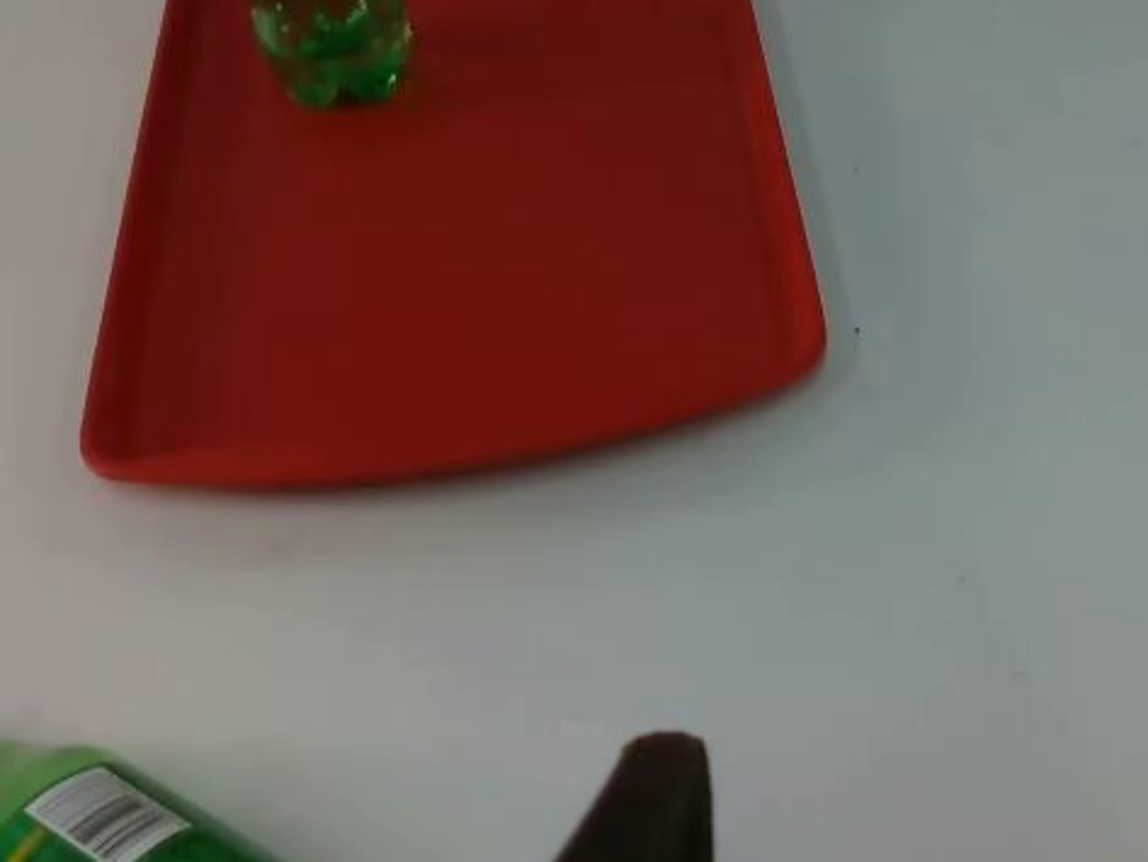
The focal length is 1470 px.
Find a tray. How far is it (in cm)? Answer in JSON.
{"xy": [484, 265], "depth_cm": 56.1}
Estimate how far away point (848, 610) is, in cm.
45.3
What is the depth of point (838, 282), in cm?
54.4
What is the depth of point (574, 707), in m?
0.44
